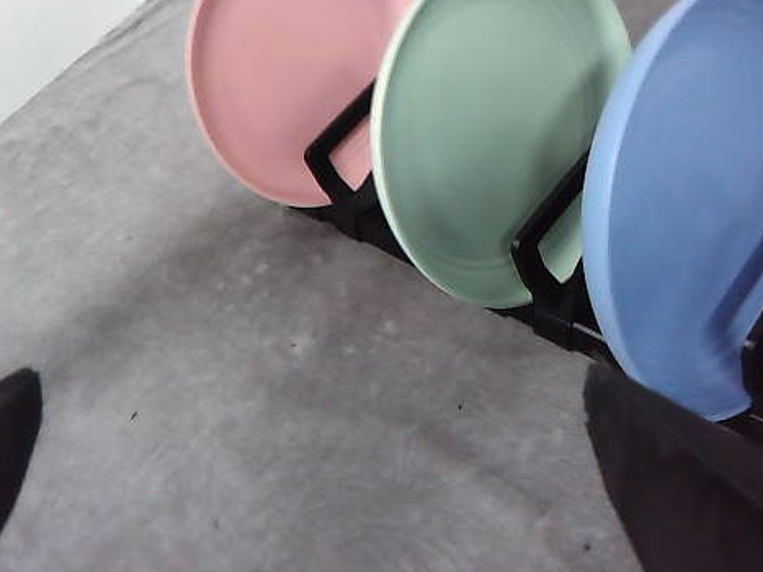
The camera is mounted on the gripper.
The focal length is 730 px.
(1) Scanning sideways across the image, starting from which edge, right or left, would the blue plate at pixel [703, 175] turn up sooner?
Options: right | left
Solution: right
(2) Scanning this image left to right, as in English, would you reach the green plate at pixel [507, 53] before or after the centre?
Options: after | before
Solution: after
